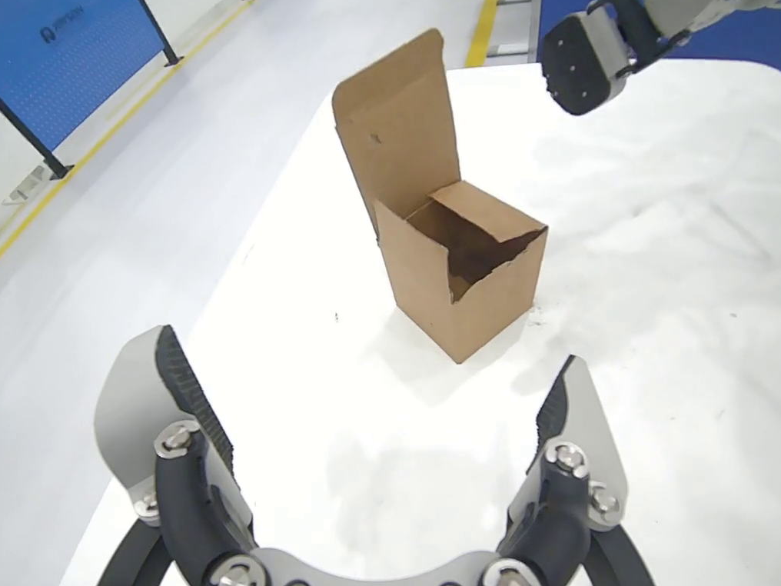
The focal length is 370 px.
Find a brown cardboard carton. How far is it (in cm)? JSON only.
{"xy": [462, 257], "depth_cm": 29.3}
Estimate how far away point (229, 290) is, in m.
0.379
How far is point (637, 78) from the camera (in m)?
0.419
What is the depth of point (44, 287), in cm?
160.0
